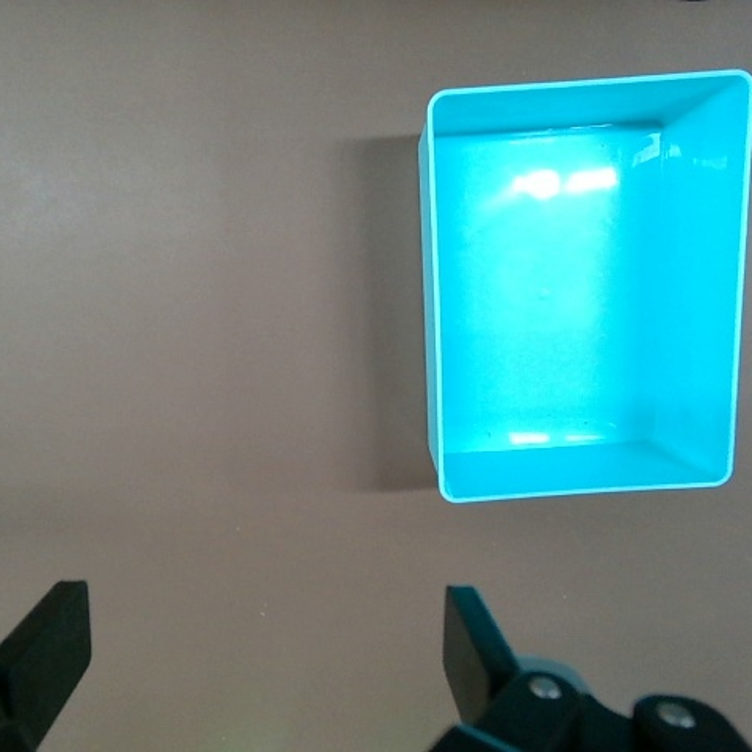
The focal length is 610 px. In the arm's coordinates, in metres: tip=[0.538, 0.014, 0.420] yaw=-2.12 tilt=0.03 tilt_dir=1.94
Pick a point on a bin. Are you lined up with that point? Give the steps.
Bin: pixel (434, 300)
Spot straight below the gripper: (306, 376)
Error right in the image ≈ 0.109 m
Error up in the image ≈ 0.074 m
Image right, in the arm's axes = (cos(yaw), sin(yaw)) = (cos(-2.12), sin(-2.12)) = (-0.522, -0.853)
Image up, in the arm's axes = (-sin(yaw), cos(yaw)) = (0.853, -0.522)
Move = error right × image right + error up × image up = 0.109 × (-0.522, -0.853) + 0.074 × (0.853, -0.522) = (0.006, -0.132) m
New position = tip + move = (0.538, 0.014) + (0.006, -0.132) = (0.544, -0.118) m
Distance to move = √(0.006² + (-0.132)²) = 0.132 m
Lined up (within 0.02 m)? 0.132 ≥ 0.02, so no
